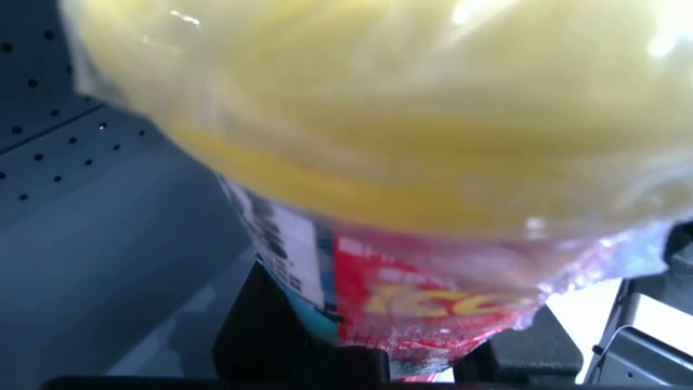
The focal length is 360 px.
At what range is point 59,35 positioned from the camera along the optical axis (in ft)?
0.775

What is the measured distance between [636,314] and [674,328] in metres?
0.033

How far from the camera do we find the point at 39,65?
0.235 metres

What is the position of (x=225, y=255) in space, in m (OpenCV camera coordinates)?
(-0.090, 0.042, 0.266)

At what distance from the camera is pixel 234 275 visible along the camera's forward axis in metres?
0.257

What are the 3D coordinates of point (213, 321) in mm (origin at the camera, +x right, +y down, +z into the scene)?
(-88, 81, 236)

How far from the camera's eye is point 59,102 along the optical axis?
25.2 cm

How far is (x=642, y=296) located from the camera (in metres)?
0.394

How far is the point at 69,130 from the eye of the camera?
0.865 feet

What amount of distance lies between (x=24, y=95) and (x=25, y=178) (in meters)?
0.059

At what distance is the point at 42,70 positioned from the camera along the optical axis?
23.7 centimetres

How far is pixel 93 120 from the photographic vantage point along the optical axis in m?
0.274

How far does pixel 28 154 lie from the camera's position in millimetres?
249

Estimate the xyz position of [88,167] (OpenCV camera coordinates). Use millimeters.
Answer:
(-207, -26, 281)
